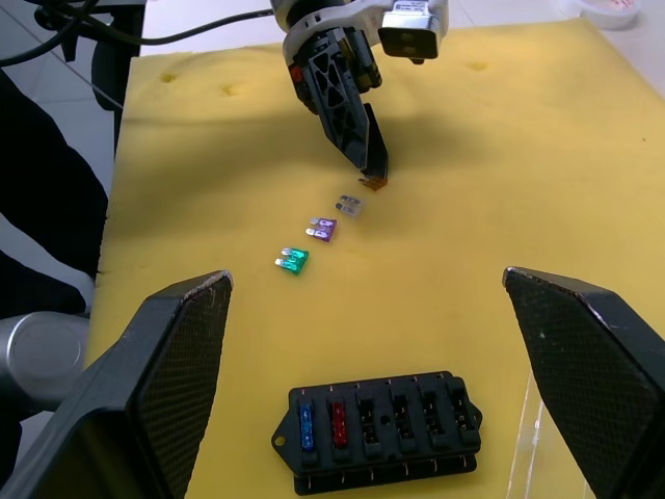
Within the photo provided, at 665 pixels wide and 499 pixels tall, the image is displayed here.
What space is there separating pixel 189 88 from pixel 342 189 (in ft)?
0.643

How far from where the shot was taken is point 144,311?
0.071 m

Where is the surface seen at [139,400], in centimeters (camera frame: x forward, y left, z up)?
(5.7, 2.8, -2.2)

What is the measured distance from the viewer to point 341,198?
0.304 metres

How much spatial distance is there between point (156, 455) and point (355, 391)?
0.504 ft

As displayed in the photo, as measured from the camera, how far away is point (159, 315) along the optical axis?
0.230 ft

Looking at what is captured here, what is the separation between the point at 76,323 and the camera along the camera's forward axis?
1.344 ft

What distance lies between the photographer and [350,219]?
293mm

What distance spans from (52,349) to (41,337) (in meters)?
0.016

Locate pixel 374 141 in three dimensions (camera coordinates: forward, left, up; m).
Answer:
(0.303, -0.028, 0.079)

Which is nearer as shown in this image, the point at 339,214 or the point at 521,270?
the point at 521,270

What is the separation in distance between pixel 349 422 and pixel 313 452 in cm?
2.2

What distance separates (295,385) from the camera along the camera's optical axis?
234mm

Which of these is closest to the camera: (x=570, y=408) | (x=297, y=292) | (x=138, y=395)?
(x=138, y=395)

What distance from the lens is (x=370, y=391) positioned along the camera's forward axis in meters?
0.202

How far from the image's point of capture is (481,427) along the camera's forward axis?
0.719 ft

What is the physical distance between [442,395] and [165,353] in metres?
0.170

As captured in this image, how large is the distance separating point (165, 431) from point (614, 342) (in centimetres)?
7.4

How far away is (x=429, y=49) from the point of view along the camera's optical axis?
29.1 cm

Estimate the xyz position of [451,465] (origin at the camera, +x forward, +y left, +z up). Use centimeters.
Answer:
(19.8, -5.6, -10.6)

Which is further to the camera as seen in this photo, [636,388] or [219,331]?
[219,331]

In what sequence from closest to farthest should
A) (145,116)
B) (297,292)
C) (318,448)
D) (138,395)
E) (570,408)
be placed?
(138,395) < (570,408) < (318,448) < (297,292) < (145,116)

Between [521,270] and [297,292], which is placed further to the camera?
[297,292]
